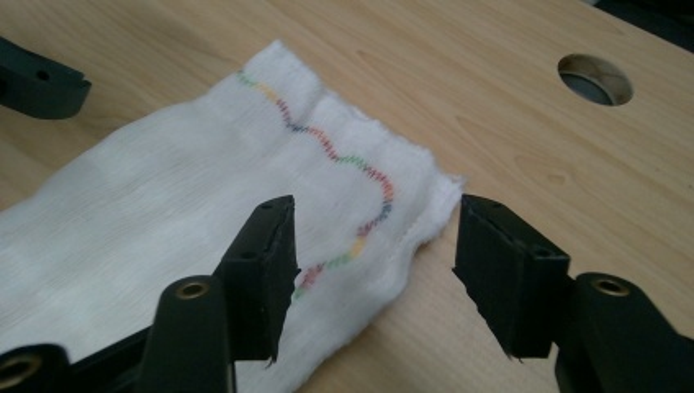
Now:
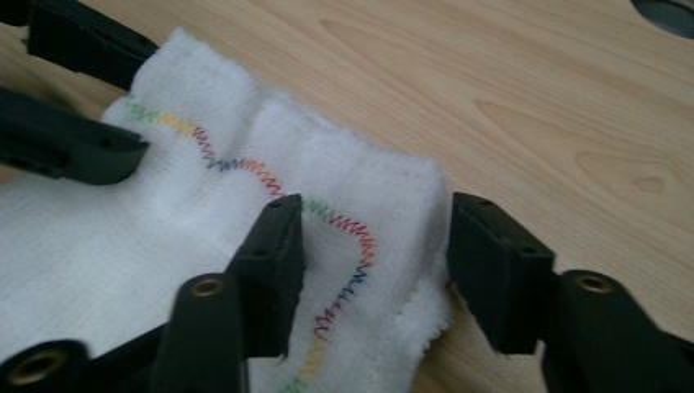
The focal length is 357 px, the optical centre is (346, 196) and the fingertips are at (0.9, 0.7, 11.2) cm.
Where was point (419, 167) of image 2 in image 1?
[421, 152]
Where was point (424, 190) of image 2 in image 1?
[424, 165]
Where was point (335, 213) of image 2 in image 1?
[368, 165]
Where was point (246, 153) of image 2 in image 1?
[310, 123]
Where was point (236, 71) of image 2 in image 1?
[309, 72]
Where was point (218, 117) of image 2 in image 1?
[296, 96]
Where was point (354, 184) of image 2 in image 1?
[380, 152]
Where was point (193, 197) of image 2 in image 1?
[277, 144]
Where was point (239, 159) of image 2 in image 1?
[305, 126]
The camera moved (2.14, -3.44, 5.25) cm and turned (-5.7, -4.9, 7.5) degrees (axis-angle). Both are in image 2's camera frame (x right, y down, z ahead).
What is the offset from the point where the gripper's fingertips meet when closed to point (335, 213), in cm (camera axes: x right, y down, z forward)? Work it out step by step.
Match in image 1: (368, 165)
Lens distortion: small
Without the rotation = (368, 165) rotated by (5.7, 4.9, -7.5) degrees = (393, 124)
Disparity in y = 124 - 213 = -89 px
Pixels from centre = 124 - 196 = -72 px
Depth = (focal length * move down - pixels from centre * move ahead) / disparity = (357 * (-3.44) - (-72) * 5.25) / (-89) = (-1228.08 - (-378)) / (-89) = -850.08 / (-89) = 9.6 cm
Right of the camera = (x - centre x) * depth / focal length = (335 - 346) * 9.6 / 357 = -0.3 cm
Down from the camera = (y - centre y) * depth / focal length = (213 - 196) * 9.6 / 357 = 0.5 cm
From the fingertips = (right, down, depth) - fingertips = (-0.3, 0.5, 9.6) - (0.9, 0.7, 11.2) = (-1.2, -0.2, -1.6) cm
Would closing now pinch that exact spot? yes
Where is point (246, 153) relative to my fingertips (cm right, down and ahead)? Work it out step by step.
Match in image 1: (310, 123)
Lens distortion: small
Without the rotation = (310, 123) rotated by (5.7, 4.9, -7.5) degrees = (328, 89)
Disparity in x = 328 - 246 = 82 px
Pixels from centre = 328 - 346 = -18 px
Depth = (focal length * move right - pixels from centre * move ahead) / disparity = (357 * 2.14 - (-18) * 5.25) / 82 = (763.98 - (-94.5)) / 82 = 858.48 / 82 = 10.5 cm
Right of the camera = (x - centre x) * depth / focal length = (246 - 346) * 10.5 / 357 = -2.9 cm
Down from the camera = (y - centre y) * depth / focal length = (153 - 196) * 10.5 / 357 = -1.3 cm
From the fingertips = (right, down, depth) - fingertips = (-2.9, -1.3, 10.5) - (0.9, 0.7, 11.2) = (-3.8, -2.0, -0.7) cm
Would closing now pinch that exact spot? no
